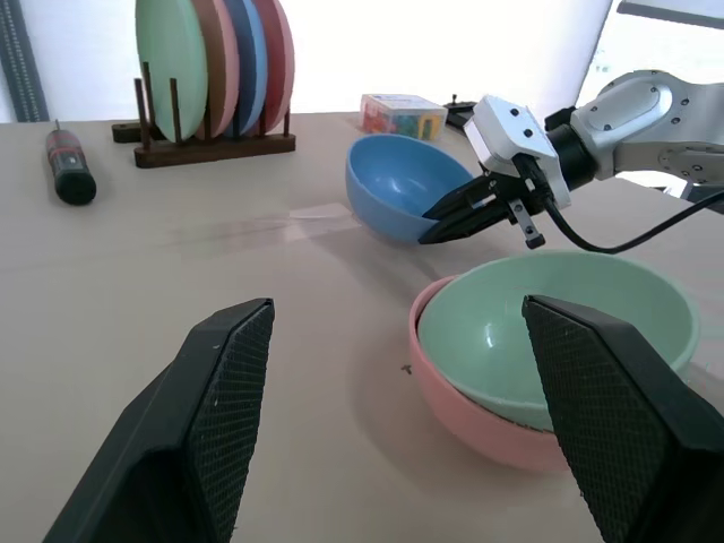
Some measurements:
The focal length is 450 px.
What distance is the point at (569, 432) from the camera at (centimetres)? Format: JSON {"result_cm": 8.2}
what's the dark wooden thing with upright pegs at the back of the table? It's a dish rack with several coloured plates standing in it.
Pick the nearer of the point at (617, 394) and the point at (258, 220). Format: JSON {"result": "point at (617, 394)"}
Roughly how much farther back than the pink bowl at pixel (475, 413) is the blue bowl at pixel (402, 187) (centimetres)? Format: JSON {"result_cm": 25.8}
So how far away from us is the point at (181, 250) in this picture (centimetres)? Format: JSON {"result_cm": 38.1}
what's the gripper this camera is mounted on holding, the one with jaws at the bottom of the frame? Nothing, its jaws are open.
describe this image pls A wrist-camera view of a table with a green bowl nested in a pink one between open gripper jaws, while another robot arm grips a blue bowl near a rack of coloured plates, a screwdriver-like tool and a clear box of colourful items.
